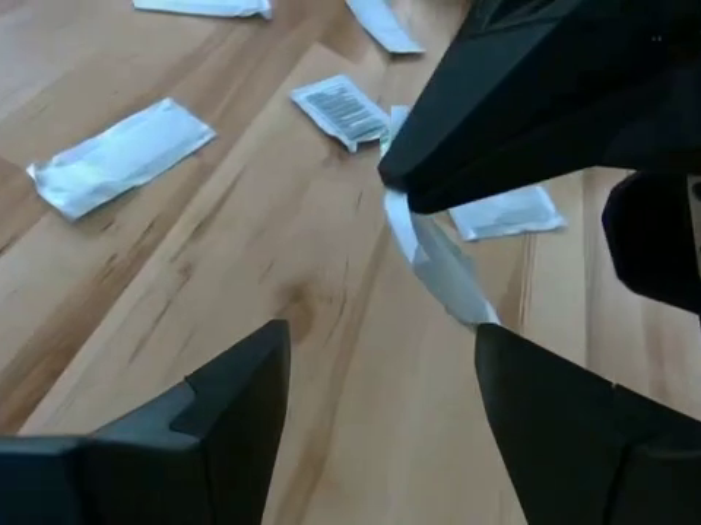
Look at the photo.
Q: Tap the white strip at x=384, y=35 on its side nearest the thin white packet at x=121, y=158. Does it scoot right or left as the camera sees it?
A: right
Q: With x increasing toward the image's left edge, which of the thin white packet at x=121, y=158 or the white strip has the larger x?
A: the thin white packet
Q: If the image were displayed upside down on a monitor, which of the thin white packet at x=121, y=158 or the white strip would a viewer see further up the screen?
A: the thin white packet
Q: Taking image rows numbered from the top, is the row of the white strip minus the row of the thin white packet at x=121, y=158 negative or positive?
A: negative
